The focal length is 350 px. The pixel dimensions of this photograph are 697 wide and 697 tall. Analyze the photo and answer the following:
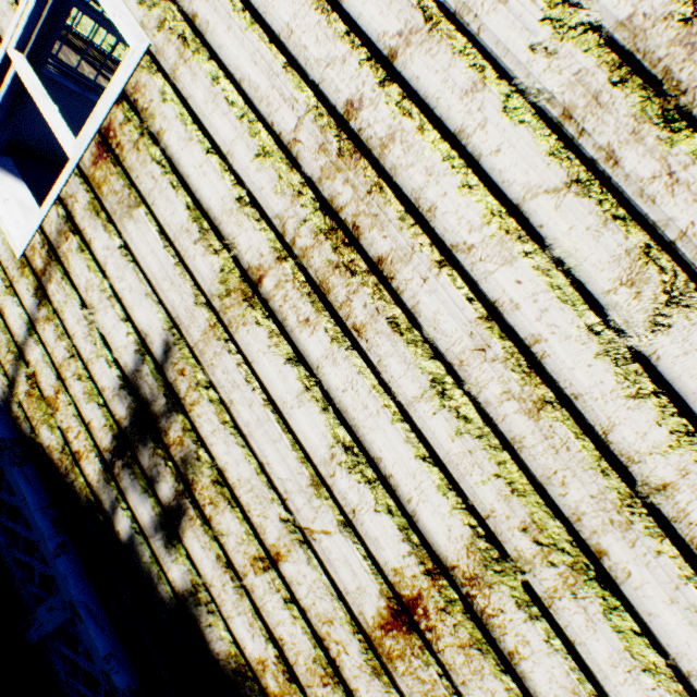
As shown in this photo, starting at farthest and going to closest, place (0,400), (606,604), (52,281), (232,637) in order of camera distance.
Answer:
(0,400) → (52,281) → (232,637) → (606,604)

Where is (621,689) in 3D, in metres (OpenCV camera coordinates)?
(0.93, 1.17, 1.19)

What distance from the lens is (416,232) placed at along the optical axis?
4.37ft

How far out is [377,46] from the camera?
133 centimetres

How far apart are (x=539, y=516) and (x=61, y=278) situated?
2.81 meters

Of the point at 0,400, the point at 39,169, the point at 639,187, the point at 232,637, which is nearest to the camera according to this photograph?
the point at 639,187

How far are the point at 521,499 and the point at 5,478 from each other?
3682 millimetres

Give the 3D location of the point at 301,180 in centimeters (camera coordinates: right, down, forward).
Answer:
(-20, -72, 150)

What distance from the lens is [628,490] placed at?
1142mm

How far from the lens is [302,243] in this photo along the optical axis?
1.52 meters

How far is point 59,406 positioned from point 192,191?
1686 millimetres

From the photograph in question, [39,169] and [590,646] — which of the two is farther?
[39,169]

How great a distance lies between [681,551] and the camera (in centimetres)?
110

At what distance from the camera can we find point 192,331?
70.4 inches

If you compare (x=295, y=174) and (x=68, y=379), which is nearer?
(x=295, y=174)

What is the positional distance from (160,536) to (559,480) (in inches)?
81.3

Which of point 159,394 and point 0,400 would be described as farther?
point 0,400

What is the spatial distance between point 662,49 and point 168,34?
80.1 inches

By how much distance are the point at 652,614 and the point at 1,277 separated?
12.6ft

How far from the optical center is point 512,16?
1.16 m

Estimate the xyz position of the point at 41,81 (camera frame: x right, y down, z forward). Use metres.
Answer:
(-3.42, -2.98, 3.89)

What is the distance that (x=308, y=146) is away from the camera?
4.82 ft

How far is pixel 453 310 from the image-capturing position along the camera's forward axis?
1304mm
